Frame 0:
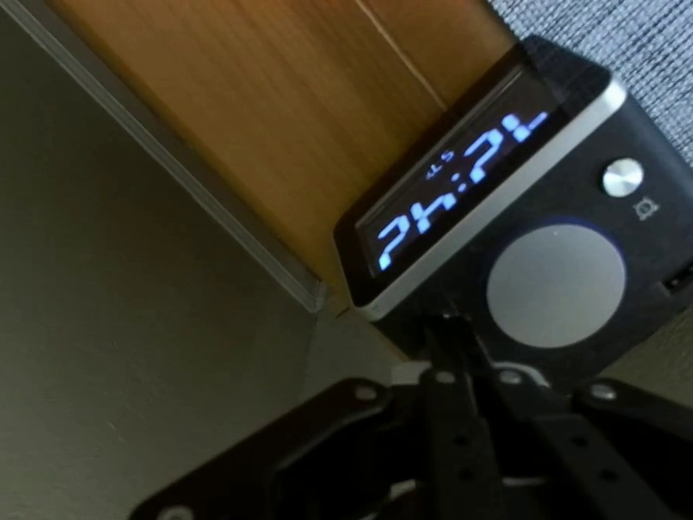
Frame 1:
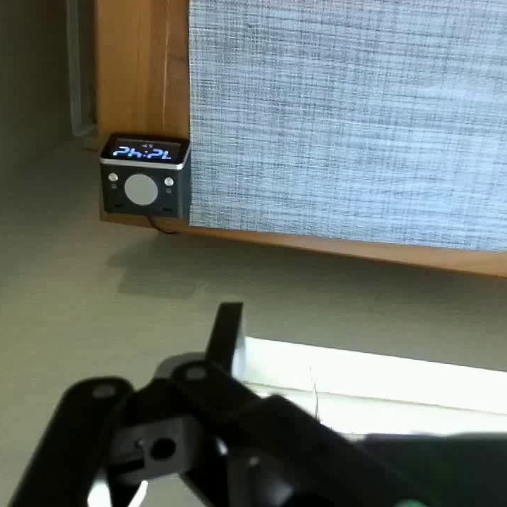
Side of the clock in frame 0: right.
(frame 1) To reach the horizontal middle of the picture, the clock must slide right.
